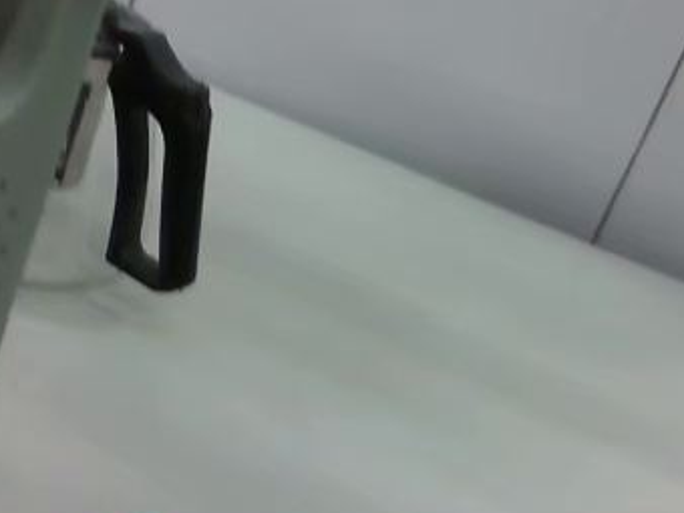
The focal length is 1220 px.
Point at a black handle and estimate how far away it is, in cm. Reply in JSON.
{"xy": [151, 85], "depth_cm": 49.6}
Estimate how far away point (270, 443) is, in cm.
48.4
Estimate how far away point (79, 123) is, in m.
0.53
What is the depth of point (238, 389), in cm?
51.5
